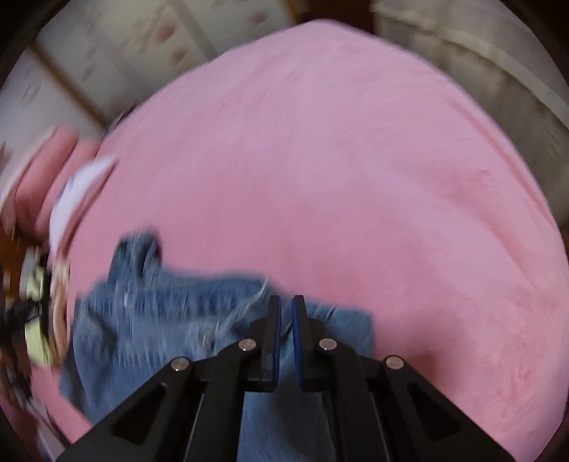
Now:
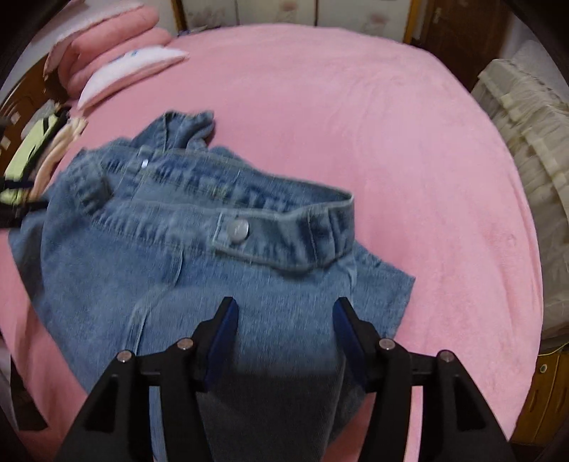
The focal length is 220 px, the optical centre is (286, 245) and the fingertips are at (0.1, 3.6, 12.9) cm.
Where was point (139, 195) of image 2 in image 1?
[135, 331]
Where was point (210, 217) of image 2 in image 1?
[186, 334]
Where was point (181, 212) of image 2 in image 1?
[166, 334]
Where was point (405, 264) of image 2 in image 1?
[360, 301]
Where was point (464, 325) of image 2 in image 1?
[456, 321]
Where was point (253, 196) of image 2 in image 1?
[206, 302]
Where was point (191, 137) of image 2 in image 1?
[144, 259]
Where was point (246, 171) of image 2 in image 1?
[190, 287]
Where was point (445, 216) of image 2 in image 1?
[390, 214]
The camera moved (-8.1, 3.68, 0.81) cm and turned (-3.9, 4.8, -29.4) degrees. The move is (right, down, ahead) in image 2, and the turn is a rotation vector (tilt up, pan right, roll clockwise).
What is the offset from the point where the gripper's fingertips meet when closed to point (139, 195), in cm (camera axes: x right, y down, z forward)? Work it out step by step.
Match in image 1: (135, 331)
Lens distortion: too large to triangulate
Depth ≈ 18.2 cm
Right of the camera ≈ -14.9 cm
Down from the camera ≈ -5.0 cm
Offset = (right, down, depth) - fingertips = (-14.9, -5.0, 18.2) - (0.1, 3.6, 12.9) = (-15.0, -8.6, 5.3) cm
Would the fingertips close on that exact spot? no
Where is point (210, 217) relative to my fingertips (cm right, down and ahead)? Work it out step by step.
Match in image 1: (186, 334)
Lens distortion: too large to triangulate
Depth ≈ 16.1 cm
Right of the camera ≈ -5.9 cm
Down from the camera ≈ -2.1 cm
Offset = (right, down, depth) - fingertips = (-5.9, -2.1, 16.1) - (0.1, 3.6, 12.9) = (-6.0, -5.7, 3.2) cm
Would the fingertips close on that exact spot? no
